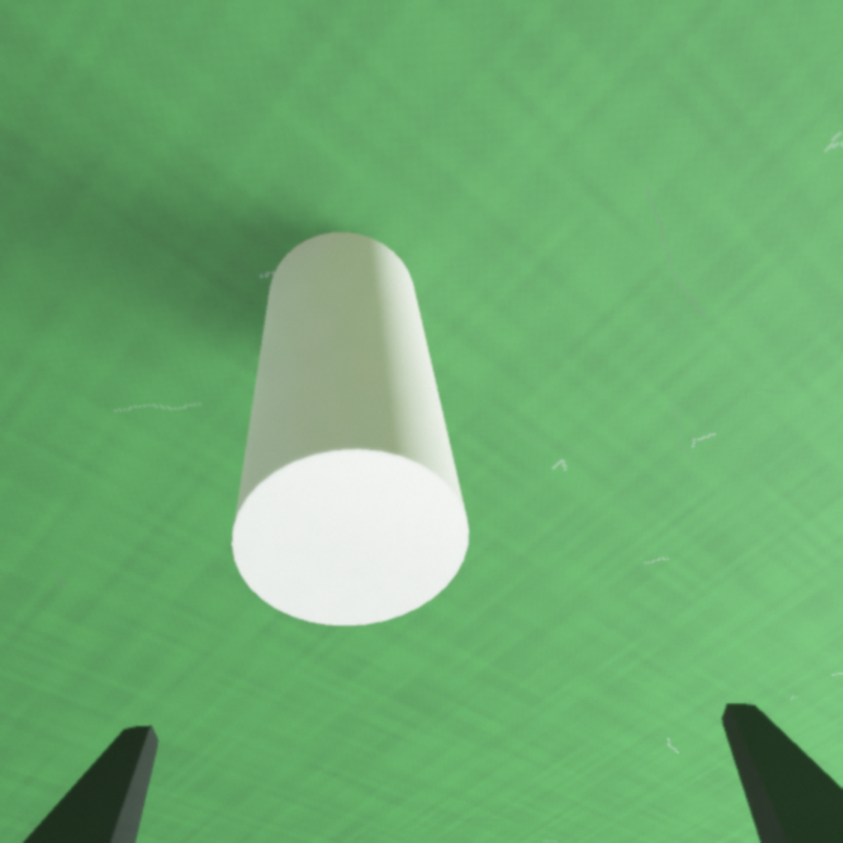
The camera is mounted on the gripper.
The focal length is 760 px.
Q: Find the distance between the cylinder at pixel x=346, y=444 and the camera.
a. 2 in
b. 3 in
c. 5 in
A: b
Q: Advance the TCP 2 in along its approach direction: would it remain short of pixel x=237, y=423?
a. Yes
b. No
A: a
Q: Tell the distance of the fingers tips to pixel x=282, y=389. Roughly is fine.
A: 2 in
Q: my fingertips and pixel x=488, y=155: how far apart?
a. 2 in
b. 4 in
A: b
